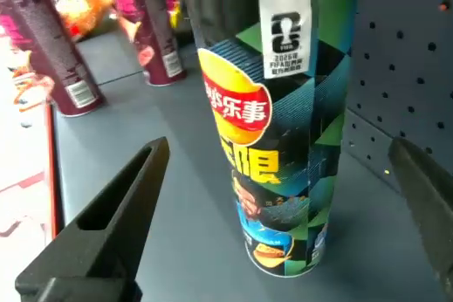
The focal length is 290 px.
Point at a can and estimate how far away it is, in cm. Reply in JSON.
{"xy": [28, 17], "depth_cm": 32.4}
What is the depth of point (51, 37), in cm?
34.7
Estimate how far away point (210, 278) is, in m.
0.226
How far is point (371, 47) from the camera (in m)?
0.228
